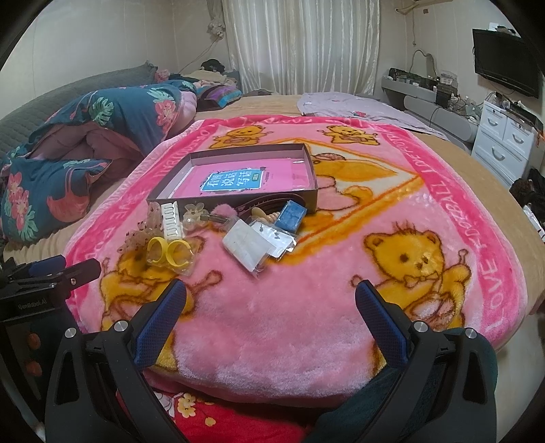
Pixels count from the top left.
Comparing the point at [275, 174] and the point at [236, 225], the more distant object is the point at [275, 174].
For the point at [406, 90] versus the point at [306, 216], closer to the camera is the point at [306, 216].
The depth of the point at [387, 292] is 20.8 cm.
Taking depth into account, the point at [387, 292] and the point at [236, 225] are 20.9 cm apart.
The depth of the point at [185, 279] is 23.8 cm.
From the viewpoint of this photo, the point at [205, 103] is 122.2 cm away.
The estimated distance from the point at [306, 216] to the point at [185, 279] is 20.1 cm.
